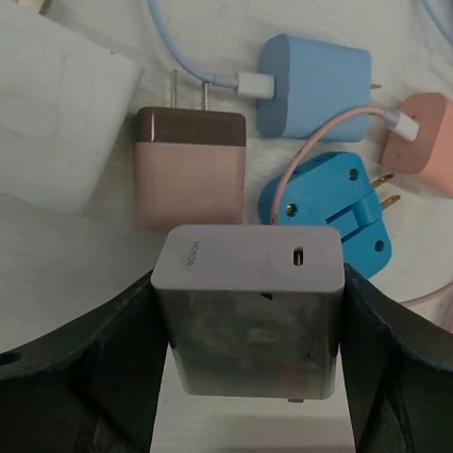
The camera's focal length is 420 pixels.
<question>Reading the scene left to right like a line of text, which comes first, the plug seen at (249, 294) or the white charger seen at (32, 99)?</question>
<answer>the white charger</answer>
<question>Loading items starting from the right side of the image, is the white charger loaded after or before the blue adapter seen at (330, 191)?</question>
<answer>after</answer>
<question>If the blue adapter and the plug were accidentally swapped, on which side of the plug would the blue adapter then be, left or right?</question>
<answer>left</answer>
